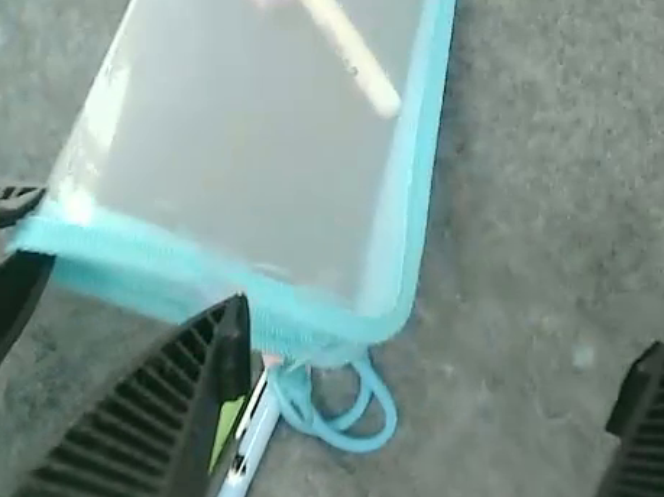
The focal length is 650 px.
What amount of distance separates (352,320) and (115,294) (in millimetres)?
84

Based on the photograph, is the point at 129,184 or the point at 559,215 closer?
the point at 129,184

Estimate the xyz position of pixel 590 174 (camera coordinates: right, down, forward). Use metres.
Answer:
(0.121, -0.035, 0.309)

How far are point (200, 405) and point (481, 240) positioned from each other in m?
0.22

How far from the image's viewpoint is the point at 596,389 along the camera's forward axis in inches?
12.14

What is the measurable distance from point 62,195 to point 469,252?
0.18 metres

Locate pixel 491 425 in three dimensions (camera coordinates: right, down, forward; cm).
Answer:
(7.2, 8.0, 30.3)

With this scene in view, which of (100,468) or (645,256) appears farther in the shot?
(645,256)

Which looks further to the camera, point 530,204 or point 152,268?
point 530,204

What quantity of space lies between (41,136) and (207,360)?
21.1 centimetres

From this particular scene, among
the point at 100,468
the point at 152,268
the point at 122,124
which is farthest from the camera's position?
the point at 122,124

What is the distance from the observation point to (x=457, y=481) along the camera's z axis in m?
0.30

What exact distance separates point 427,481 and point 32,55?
259 mm

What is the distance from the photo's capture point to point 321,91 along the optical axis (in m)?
0.29

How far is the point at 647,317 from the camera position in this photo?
0.31 m

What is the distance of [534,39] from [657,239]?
110mm

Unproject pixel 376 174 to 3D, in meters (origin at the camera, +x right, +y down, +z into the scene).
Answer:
(0.020, -0.033, 0.291)

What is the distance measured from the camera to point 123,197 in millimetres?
245

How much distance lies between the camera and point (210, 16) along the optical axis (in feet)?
0.93

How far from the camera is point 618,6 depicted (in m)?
0.31

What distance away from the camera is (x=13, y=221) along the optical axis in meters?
0.21

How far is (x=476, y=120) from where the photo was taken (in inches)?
11.89

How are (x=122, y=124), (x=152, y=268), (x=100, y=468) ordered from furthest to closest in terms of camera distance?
(x=122, y=124)
(x=152, y=268)
(x=100, y=468)
